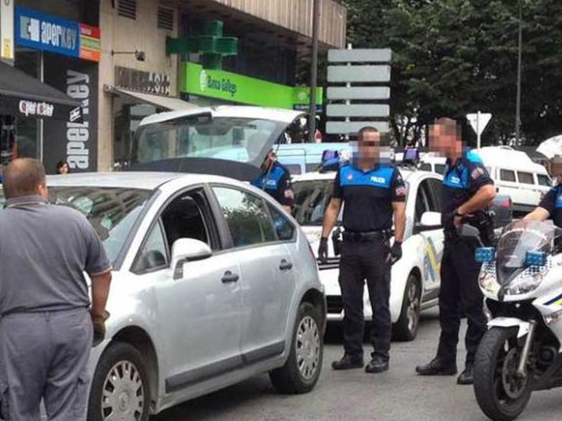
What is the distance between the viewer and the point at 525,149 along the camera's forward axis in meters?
44.6

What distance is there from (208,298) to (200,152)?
7.40m

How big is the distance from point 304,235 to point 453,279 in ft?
3.92

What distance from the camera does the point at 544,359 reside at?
6.87 meters

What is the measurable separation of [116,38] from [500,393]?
17894 mm

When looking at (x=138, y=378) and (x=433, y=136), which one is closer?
(x=138, y=378)

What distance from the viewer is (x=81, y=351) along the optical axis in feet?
15.0

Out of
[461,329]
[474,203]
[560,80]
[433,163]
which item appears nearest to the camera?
[474,203]

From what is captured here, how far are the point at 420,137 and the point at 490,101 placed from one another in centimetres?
1024

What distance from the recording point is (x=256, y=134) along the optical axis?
13.5 metres

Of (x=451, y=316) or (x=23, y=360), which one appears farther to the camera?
(x=451, y=316)

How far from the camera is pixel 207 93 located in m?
27.8

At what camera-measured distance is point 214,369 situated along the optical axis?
6.47 metres

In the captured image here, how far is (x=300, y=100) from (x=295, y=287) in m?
28.4

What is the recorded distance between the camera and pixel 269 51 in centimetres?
3343

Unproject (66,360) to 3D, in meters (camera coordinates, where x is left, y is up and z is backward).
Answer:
(0.86, -0.60, -4.52)

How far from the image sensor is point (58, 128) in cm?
2238

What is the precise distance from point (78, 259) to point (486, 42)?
4091 centimetres

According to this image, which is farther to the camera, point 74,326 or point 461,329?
point 461,329

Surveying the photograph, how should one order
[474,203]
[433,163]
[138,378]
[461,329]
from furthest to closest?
[433,163]
[461,329]
[474,203]
[138,378]

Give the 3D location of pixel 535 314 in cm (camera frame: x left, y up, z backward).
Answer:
(-148, -61, -671)

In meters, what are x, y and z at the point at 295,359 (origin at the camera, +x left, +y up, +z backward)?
(-0.10, -0.99, -7.50)

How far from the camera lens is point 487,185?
26.6 feet
